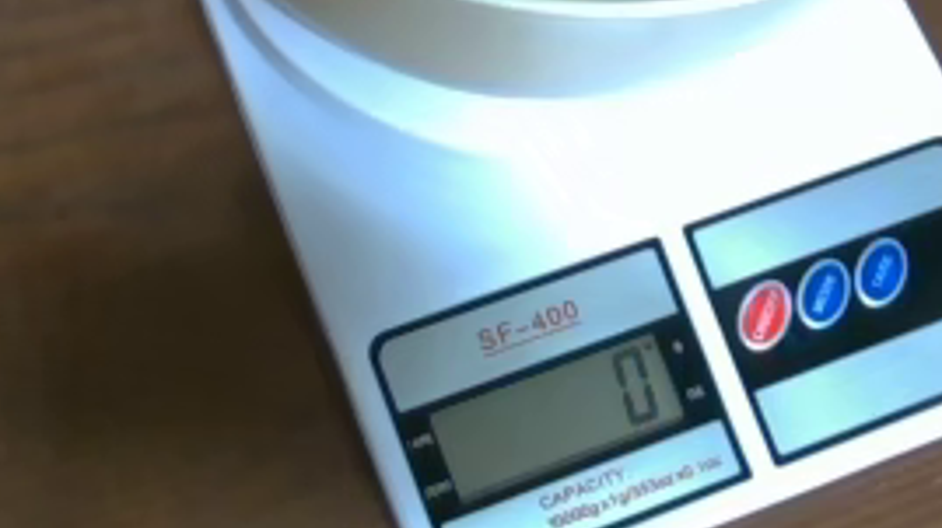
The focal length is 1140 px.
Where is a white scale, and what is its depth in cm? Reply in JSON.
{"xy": [674, 291], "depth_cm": 24.5}
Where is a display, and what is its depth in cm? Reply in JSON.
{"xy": [544, 421], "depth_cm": 23.9}
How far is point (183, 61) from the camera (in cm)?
27.2
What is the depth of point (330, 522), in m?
0.248
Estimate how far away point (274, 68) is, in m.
0.248
